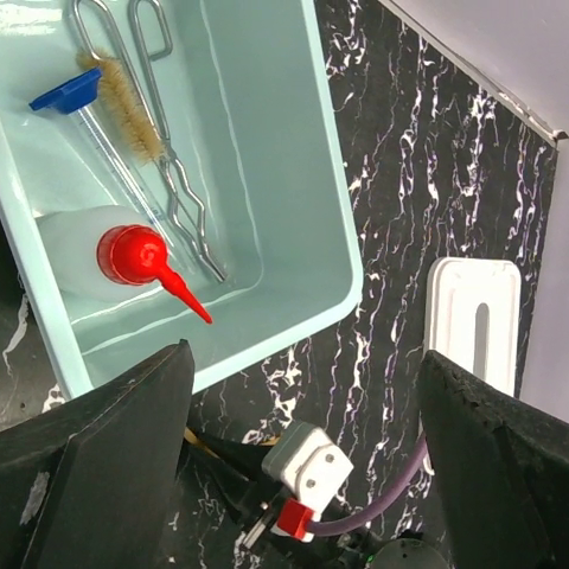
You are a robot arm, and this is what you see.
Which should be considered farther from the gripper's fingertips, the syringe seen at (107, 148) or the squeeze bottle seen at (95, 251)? the syringe
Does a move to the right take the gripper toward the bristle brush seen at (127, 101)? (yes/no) no
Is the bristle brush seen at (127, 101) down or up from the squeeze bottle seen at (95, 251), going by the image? up
